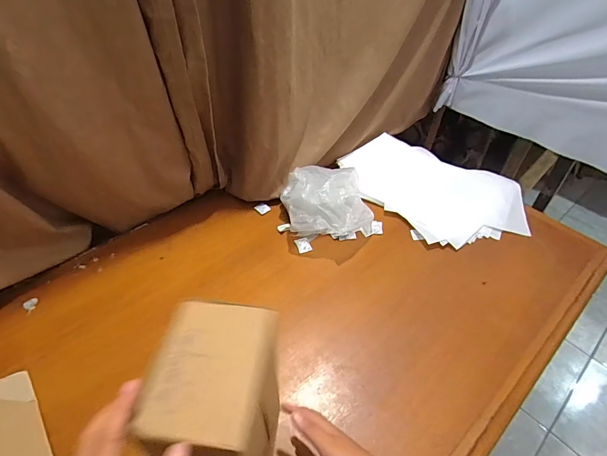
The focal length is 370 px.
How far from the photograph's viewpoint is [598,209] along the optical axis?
72.43 inches

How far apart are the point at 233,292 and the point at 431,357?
1.256 ft

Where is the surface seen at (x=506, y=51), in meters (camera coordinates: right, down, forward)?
(0.619, -0.537, 1.119)

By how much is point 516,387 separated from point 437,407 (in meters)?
0.137

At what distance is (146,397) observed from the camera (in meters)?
0.323

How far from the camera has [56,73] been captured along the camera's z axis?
53.4cm

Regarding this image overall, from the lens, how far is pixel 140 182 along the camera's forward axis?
74.4 centimetres

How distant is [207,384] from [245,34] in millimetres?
571

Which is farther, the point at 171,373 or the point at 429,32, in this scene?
the point at 429,32

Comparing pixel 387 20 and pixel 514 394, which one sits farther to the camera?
pixel 387 20

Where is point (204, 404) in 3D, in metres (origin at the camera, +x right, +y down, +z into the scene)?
(-0.087, 0.155, 0.322)

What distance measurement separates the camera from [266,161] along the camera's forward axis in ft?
2.661

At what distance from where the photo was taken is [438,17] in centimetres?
95.7

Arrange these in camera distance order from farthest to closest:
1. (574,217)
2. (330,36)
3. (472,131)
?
1. (574,217)
2. (472,131)
3. (330,36)

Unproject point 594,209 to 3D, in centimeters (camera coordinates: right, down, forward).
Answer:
(147.4, -9.3, 186.0)

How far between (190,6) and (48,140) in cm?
30.2

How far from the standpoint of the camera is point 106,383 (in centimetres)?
60.3

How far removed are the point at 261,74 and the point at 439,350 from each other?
59.2 cm

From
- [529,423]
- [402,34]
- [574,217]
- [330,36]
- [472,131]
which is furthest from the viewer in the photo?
[574,217]

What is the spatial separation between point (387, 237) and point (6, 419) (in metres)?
0.729

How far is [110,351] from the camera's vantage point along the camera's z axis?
2.105 ft

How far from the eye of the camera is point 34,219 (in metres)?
0.650

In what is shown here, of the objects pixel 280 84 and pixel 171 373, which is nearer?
pixel 171 373
